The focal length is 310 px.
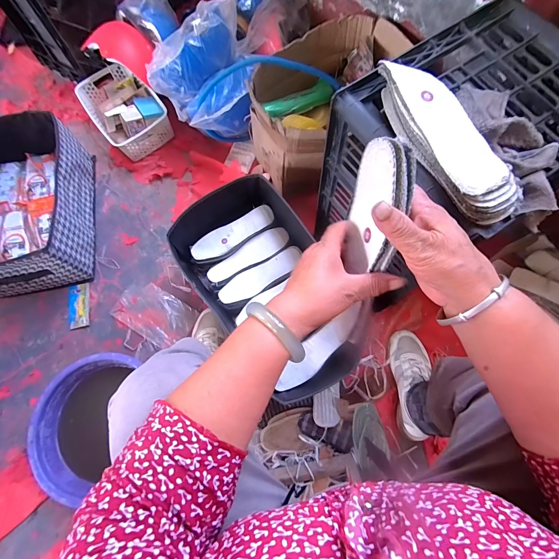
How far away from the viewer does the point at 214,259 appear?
0.779 metres

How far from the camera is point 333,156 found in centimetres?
54.0

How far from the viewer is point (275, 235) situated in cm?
81.0

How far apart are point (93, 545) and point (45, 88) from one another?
142.0cm

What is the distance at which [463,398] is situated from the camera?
1.361 feet

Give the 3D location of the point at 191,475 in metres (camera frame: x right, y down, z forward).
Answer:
(-0.069, 0.154, 0.243)

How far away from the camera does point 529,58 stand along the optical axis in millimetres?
446

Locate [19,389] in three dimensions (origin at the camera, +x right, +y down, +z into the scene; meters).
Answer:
(-0.683, 0.290, 0.816)

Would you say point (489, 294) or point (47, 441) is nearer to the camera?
point (489, 294)

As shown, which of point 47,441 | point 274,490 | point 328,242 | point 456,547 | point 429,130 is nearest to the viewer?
point 456,547

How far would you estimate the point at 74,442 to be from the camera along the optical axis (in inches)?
28.11

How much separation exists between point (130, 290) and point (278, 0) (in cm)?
92.4

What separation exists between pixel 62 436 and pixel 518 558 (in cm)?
84.1

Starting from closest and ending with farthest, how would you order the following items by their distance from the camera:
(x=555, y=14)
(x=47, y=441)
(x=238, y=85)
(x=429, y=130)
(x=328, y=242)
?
(x=328, y=242) → (x=429, y=130) → (x=555, y=14) → (x=47, y=441) → (x=238, y=85)

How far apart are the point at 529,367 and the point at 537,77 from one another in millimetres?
425

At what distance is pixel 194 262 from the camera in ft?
2.581

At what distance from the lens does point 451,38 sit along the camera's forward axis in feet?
1.469

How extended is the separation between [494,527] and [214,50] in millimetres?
965

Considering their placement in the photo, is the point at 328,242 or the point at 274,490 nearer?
the point at 328,242

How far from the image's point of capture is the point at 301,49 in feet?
2.442

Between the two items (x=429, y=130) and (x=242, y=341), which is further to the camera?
(x=429, y=130)

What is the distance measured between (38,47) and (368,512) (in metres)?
1.479

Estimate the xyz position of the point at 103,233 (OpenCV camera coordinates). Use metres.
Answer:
(-0.514, -0.136, 0.905)
